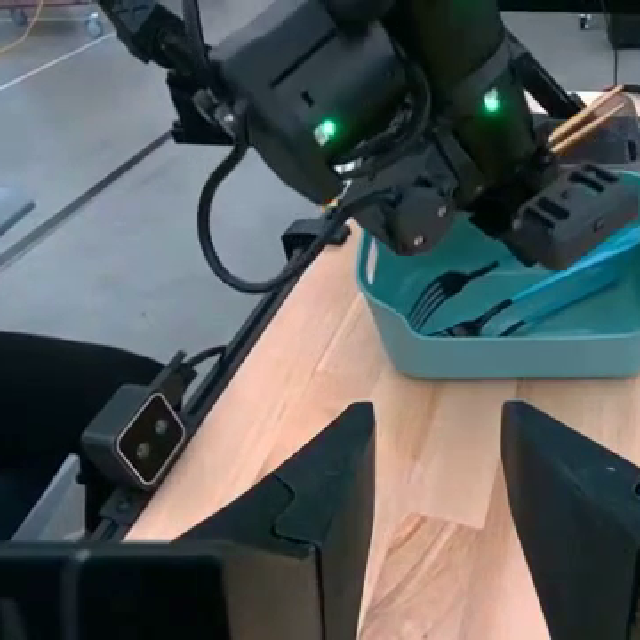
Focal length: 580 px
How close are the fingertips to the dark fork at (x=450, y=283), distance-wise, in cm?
35.0 cm

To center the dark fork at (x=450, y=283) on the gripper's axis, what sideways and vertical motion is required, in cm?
right by 3.5 cm, down by 7.5 cm

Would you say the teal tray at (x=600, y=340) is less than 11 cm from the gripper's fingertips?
no

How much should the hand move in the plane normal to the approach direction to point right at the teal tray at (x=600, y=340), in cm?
right by 11.1 cm, down by 7.3 cm

